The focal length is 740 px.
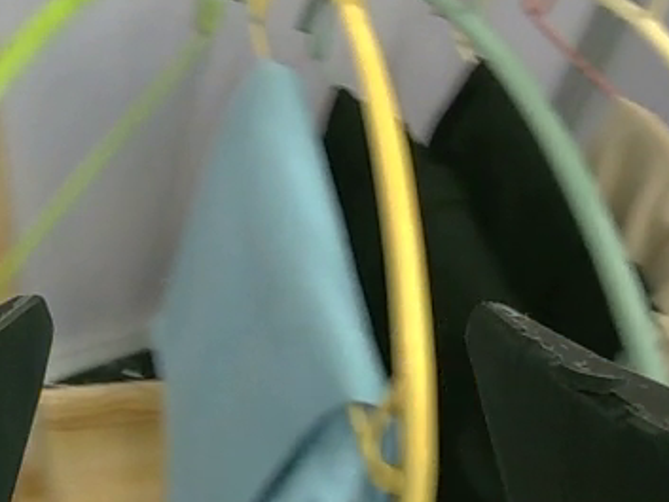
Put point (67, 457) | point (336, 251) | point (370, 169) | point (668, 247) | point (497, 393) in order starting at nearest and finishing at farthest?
point (497, 393) < point (336, 251) < point (370, 169) < point (668, 247) < point (67, 457)

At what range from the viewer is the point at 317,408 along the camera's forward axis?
345 millimetres

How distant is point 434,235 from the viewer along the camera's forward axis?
1.283 ft

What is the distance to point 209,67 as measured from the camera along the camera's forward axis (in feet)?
2.016

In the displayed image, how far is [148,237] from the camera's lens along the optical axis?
0.715 metres

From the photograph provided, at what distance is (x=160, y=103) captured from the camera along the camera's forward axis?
61.0cm

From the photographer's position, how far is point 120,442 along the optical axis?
0.692m

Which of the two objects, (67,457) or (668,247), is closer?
(668,247)

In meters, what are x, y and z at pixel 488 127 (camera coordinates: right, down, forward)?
(0.100, -0.081, 0.495)

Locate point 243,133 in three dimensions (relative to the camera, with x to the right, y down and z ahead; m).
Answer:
(-0.056, -0.072, 0.447)

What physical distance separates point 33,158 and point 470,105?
342 millimetres

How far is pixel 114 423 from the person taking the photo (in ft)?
2.282

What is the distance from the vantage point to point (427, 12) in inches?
28.23

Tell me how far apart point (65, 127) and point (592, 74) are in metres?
0.594

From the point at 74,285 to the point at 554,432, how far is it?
2.159 feet

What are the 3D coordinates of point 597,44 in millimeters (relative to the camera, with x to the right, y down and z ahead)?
(302, -238, 870)

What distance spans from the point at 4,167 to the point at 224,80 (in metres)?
0.328

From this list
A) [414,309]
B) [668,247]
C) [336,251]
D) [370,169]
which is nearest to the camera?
[414,309]

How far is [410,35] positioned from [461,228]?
38.4cm

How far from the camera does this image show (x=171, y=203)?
70.0 centimetres

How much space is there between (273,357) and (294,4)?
1.164 feet

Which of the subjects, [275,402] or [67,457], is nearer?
[275,402]

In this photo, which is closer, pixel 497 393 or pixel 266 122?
pixel 497 393
